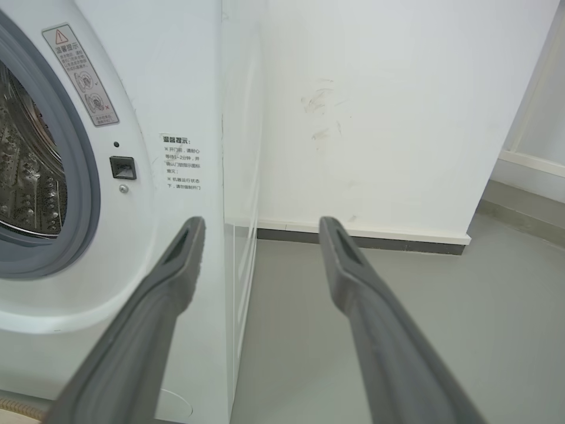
the point at <335, 83> or the point at <182, 113> farther away: the point at <335, 83>
depth reading for the point at <88, 256>: 32.5 centimetres
estimated depth of the point at <316, 52>: 73.9 centimetres
closer: the point at <457, 136> or the point at <19, 168>: the point at <19, 168>
the point at <8, 168> camera range: 54.0 centimetres
distance from the point at <457, 136> to the point at <335, 83>: 37.6 centimetres
